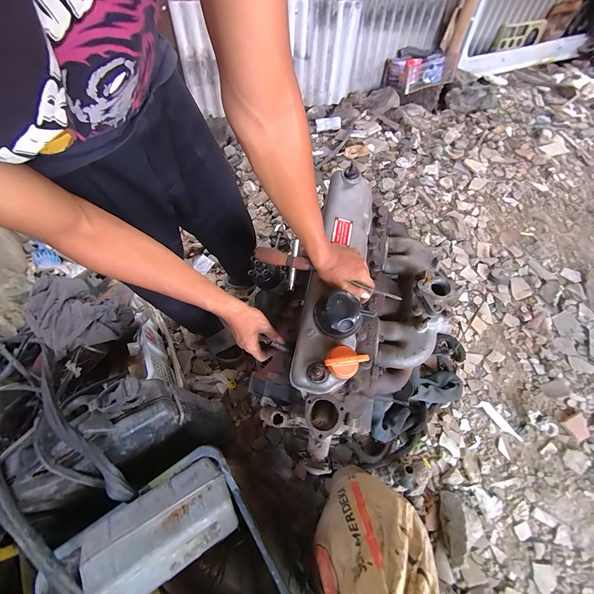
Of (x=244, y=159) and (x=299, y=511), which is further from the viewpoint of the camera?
(x=244, y=159)

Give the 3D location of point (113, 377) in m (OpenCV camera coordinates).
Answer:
(-0.495, 0.216, 0.731)

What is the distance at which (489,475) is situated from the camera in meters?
0.825

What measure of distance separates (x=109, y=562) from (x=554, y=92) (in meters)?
2.727

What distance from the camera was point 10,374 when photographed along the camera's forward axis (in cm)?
71.0

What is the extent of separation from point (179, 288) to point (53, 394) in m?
0.421

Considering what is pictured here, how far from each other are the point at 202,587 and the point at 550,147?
2.266 metres

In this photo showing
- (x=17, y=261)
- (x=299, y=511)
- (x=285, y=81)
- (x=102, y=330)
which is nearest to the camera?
(x=285, y=81)

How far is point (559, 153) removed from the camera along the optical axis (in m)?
1.384

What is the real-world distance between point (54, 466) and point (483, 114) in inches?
91.04

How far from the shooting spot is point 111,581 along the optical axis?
0.454 meters

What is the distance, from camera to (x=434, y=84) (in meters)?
1.554

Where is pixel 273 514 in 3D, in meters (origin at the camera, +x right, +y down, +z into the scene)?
(-0.071, 0.648, 0.810)

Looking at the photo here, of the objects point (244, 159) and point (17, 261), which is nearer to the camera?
point (17, 261)

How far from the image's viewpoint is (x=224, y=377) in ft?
3.410

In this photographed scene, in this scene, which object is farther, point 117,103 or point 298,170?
point 298,170

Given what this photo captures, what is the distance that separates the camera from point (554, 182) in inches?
51.76

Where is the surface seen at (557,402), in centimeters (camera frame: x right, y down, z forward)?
(85.6, 34.8, 89.2)

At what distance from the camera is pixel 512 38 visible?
160.7 centimetres

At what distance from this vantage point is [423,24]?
145.0cm

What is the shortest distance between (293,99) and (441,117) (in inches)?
70.06

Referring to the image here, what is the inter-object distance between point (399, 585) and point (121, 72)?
0.811 m

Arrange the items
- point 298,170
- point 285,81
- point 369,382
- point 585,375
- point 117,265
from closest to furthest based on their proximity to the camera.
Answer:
1. point 285,81
2. point 298,170
3. point 117,265
4. point 369,382
5. point 585,375
